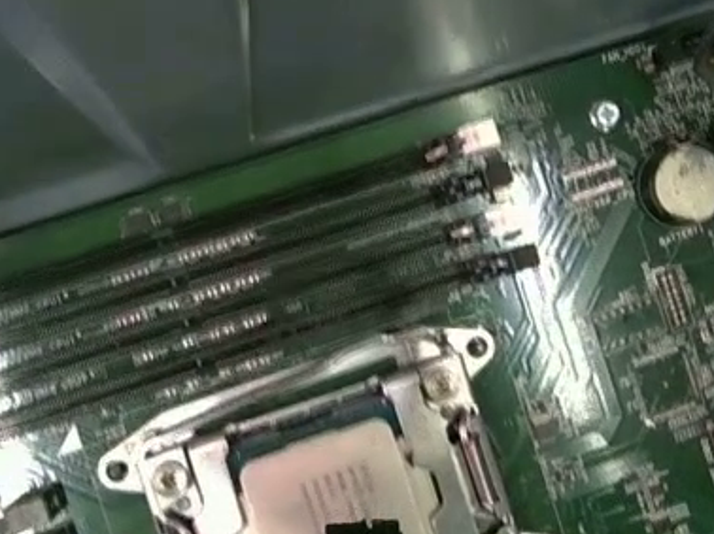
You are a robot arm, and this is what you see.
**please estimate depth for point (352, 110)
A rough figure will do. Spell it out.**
seventeen centimetres

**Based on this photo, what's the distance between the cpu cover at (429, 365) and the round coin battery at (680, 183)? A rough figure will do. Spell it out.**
eight centimetres

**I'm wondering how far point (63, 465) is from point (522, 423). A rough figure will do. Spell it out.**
eleven centimetres

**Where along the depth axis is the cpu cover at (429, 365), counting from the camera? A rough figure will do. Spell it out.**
nineteen centimetres

